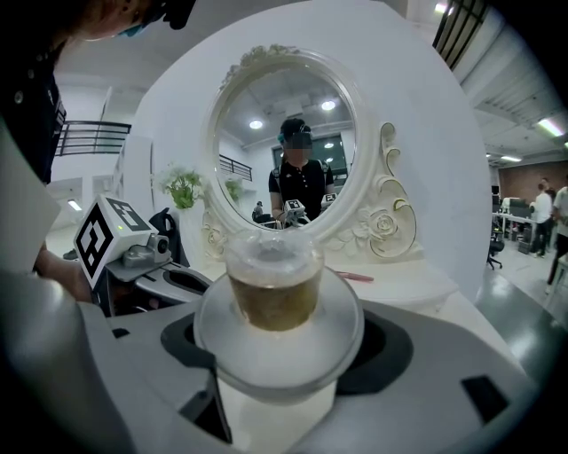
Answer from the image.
More than 6 inches between the camera and the spot at x=359, y=254?
a) No
b) Yes
Answer: b)
Depth of the spot at x=284, y=105 from the viewer?
a) 58.4 inches
b) 124.9 inches
Answer: b)
How far off is the spot at x=162, y=200 from the spot at x=284, y=105?
a) 32.1 inches
b) 56.3 inches
c) 98.7 inches
d) 173.0 inches
Answer: d)
Find the distance between the spot at x=334, y=127 and the spot at x=399, y=199.
a) 234.5 inches
b) 160.5 inches
c) 109.9 inches
Answer: b)
Say the depth of the spot at x=399, y=199.
a) 9.2 inches
b) 13.7 inches
Answer: a)
What's the distance to the spot at x=334, y=127 from the camera position?
a) 390.6 inches
b) 216.2 inches
c) 119.6 inches
d) 706.0 inches
Answer: c)
how far away is the spot at x=162, y=200 from the camera in this shot
a) 27.3 inches
b) 12.8 inches
c) 39.8 inches
d) 18.7 inches
Answer: a)
what is distance of the spot at x=185, y=208 to the camera
a) 21.5 inches
b) 14.2 inches
c) 49.4 inches
d) 32.6 inches
Answer: b)
